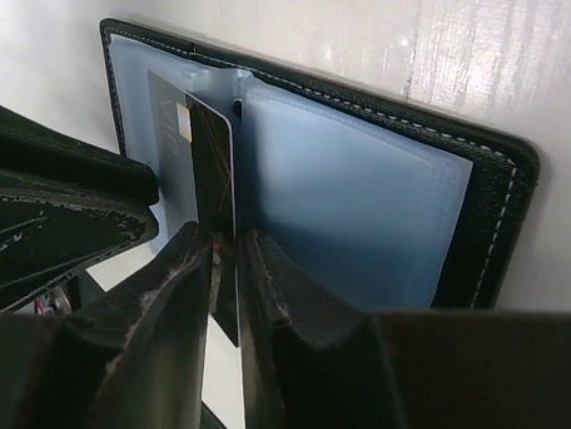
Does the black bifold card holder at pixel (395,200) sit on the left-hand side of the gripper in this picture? no
